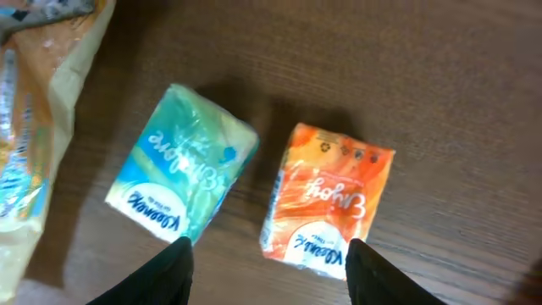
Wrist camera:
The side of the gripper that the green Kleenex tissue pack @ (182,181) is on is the left.
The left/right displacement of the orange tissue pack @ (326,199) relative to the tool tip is 1 inch right.
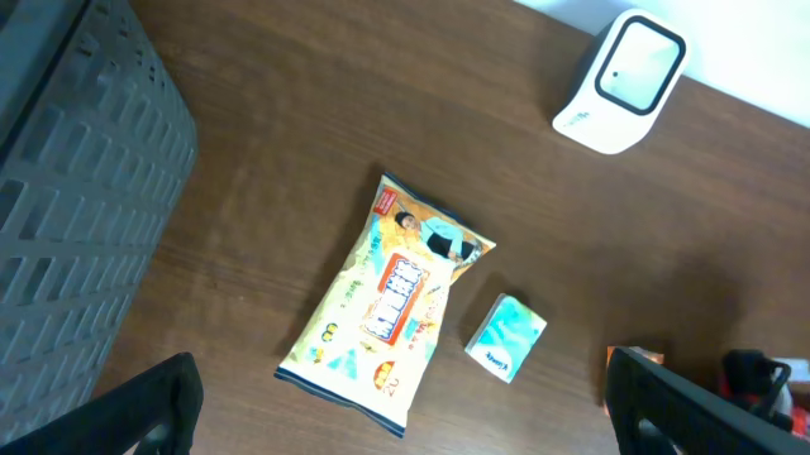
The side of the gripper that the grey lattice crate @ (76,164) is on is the left.
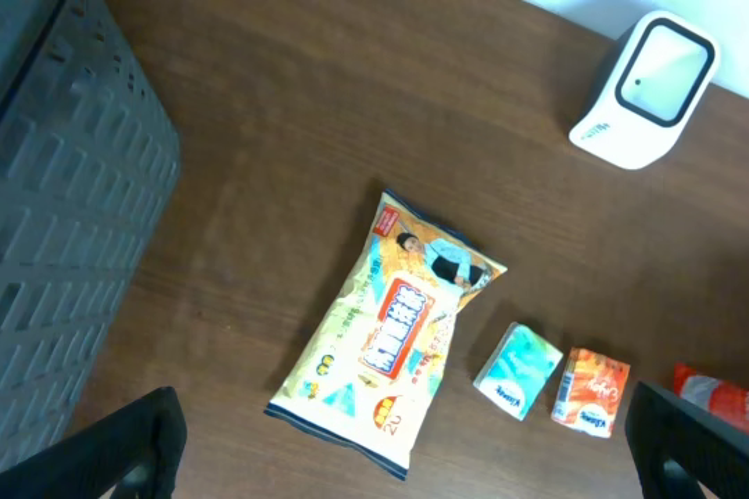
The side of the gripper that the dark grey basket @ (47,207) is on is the left.
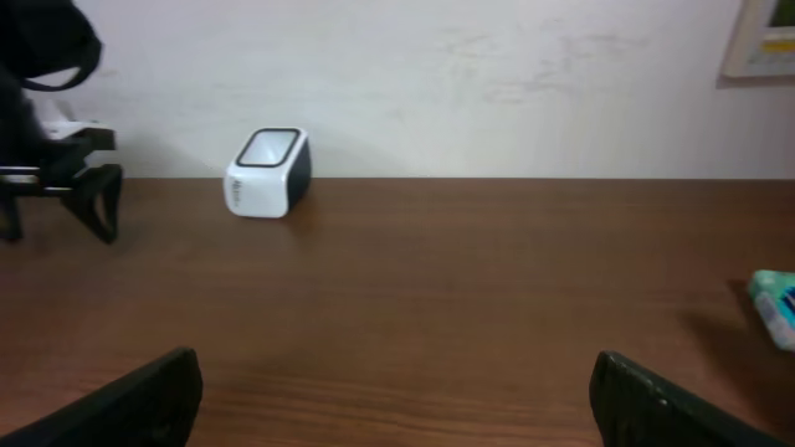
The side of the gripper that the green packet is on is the right.
